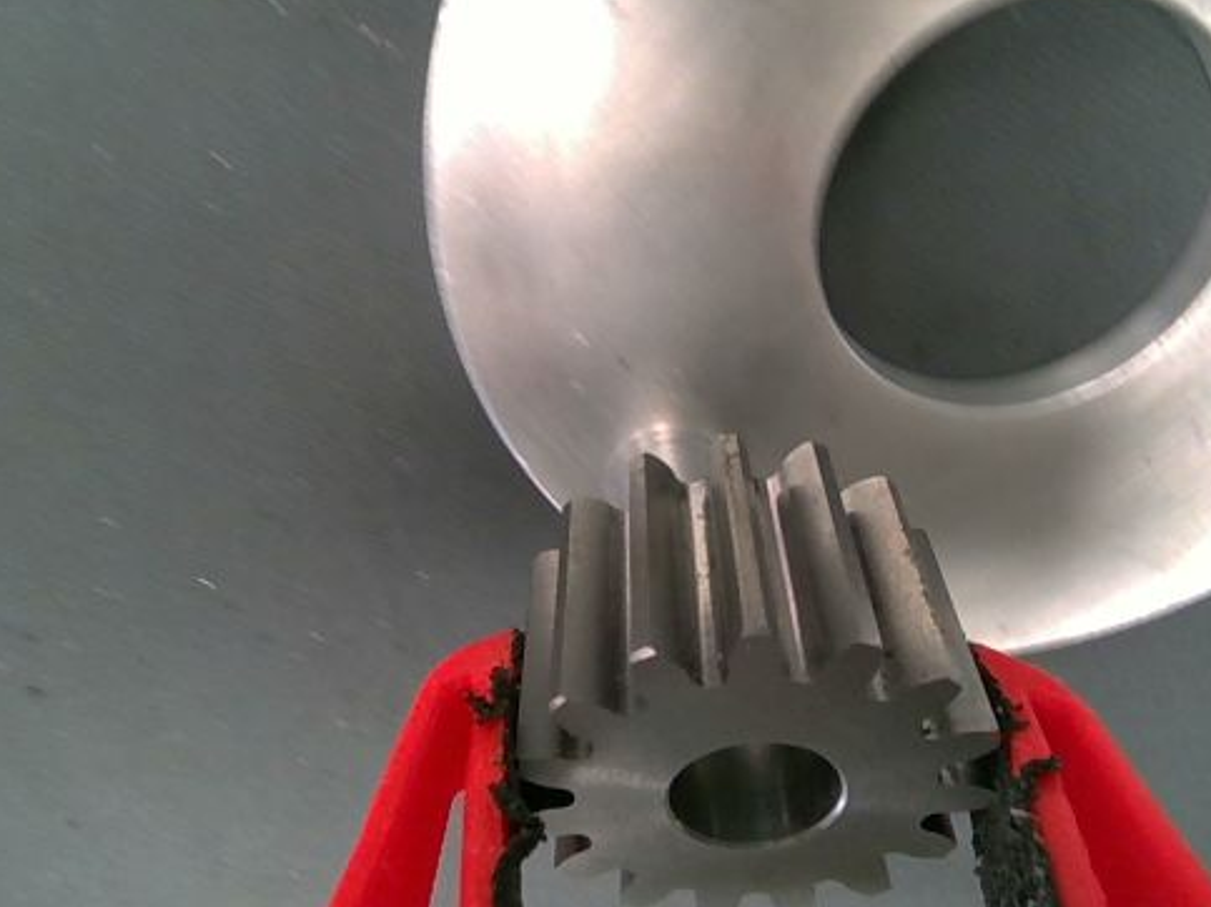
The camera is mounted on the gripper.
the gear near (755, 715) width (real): 37 mm
